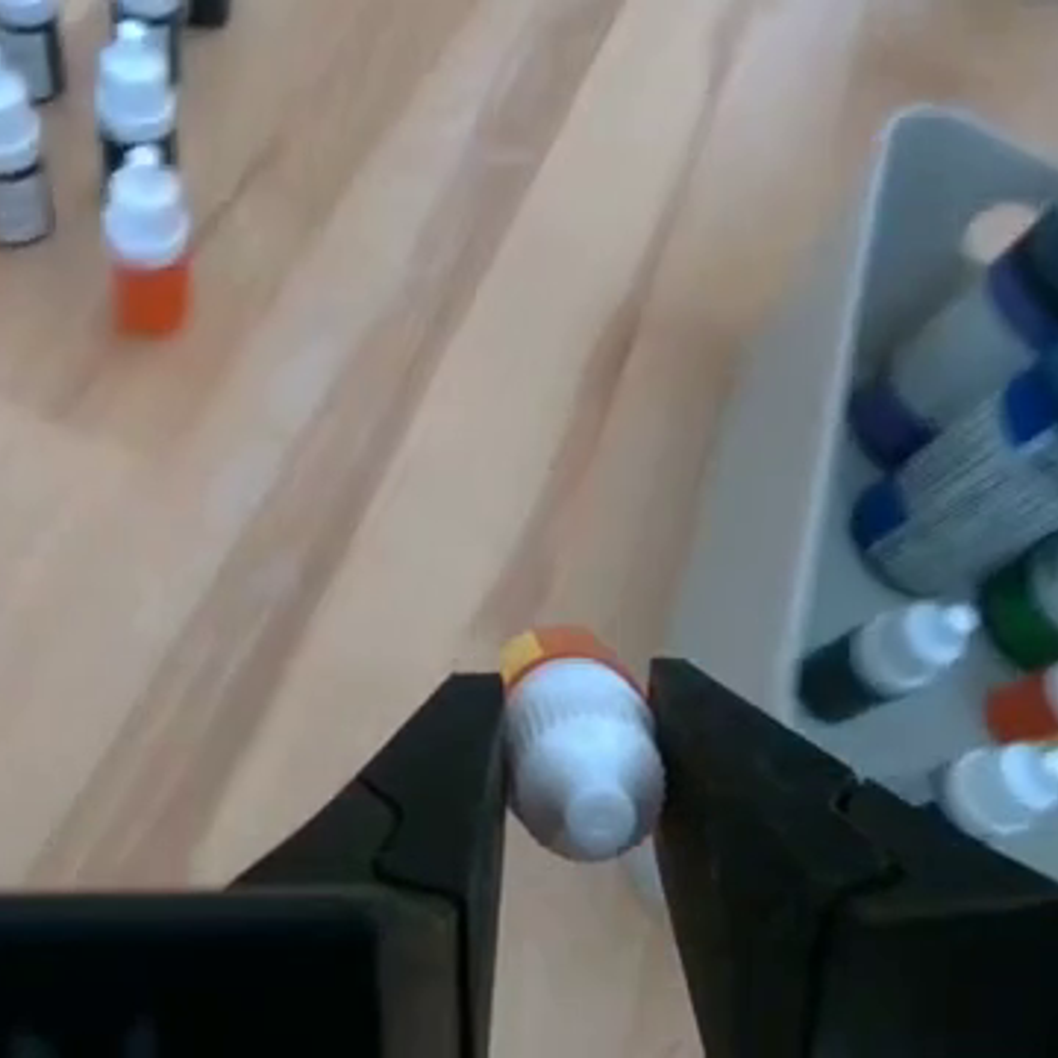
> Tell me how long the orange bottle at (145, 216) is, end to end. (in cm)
4.3 centimeters
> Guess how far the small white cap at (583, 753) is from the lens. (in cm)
8.9 centimeters
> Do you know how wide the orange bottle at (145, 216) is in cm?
1.7 centimeters
